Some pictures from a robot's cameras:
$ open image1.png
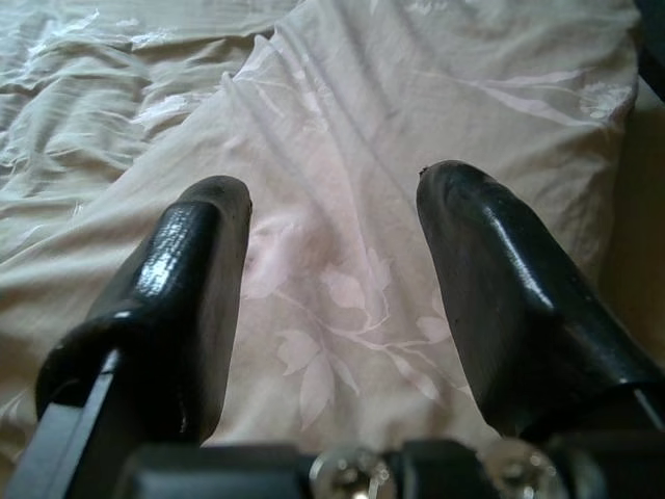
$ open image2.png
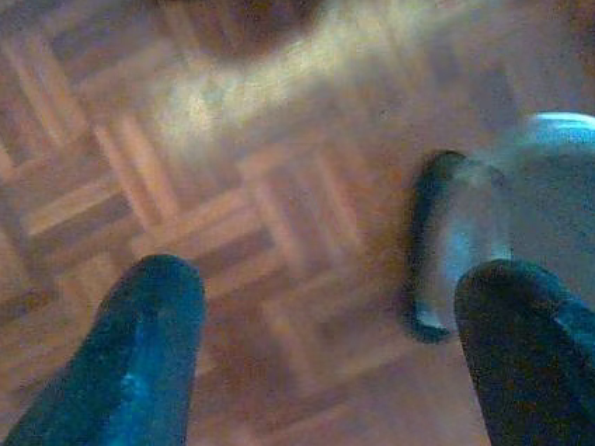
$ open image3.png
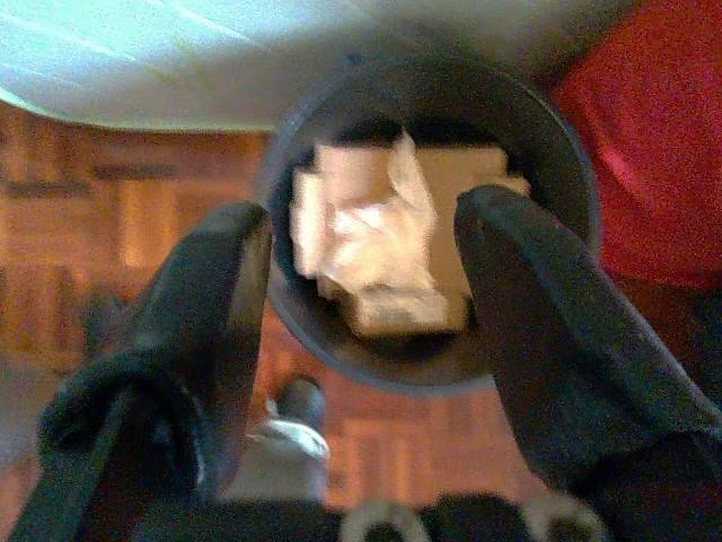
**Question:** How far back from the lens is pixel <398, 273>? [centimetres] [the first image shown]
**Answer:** 23.8 cm

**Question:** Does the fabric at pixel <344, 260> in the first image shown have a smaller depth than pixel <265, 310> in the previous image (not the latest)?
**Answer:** Yes

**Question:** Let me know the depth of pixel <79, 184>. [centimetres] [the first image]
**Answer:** 43.4 cm

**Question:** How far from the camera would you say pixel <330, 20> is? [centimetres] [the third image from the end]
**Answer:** 41.8 cm

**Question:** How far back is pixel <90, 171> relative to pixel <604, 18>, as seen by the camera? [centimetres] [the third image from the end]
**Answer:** 6.9 cm

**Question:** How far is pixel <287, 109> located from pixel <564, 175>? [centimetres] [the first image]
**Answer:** 21.7 cm

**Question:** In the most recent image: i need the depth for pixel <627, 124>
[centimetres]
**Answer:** 36.1 cm

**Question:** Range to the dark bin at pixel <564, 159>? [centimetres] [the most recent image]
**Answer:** 39.9 cm

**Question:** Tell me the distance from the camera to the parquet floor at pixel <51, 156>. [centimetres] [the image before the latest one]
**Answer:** 63.7 cm

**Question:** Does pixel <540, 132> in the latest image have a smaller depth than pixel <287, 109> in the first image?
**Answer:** No

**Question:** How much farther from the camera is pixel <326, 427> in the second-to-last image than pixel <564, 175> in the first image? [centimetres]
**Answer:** 35.3 cm

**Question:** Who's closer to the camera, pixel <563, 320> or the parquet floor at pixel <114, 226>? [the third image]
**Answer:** Pixel <563, 320>

